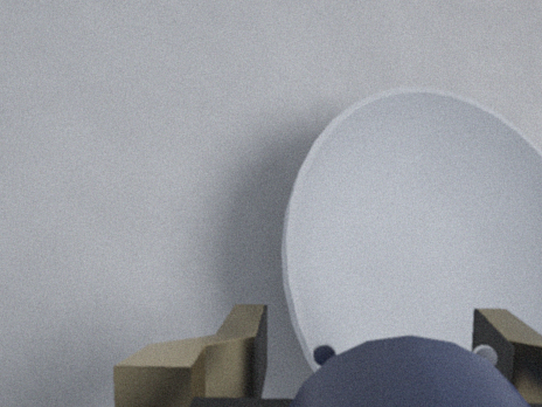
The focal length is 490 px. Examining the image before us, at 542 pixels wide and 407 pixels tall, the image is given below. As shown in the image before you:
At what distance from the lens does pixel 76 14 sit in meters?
0.252

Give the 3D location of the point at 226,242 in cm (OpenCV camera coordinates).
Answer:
(-2.2, 1.9, 24.3)

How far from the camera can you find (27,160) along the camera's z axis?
0.224 meters

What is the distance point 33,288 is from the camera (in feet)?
0.689

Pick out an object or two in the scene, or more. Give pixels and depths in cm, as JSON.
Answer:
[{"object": "bowl", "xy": [435, 229], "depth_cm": 28.2}]

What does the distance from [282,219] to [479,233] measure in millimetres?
119

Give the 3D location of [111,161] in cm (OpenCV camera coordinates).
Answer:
(-7.5, -2.0, 23.6)

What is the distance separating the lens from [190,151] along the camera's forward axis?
0.251 m

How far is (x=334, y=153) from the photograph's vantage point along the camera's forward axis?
0.238m

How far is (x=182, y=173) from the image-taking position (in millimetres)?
246

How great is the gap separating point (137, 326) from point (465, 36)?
11.78 inches

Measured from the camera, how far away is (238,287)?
0.784ft

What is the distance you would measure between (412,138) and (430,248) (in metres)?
0.065

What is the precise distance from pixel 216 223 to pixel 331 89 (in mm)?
112

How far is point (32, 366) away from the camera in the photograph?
202 millimetres
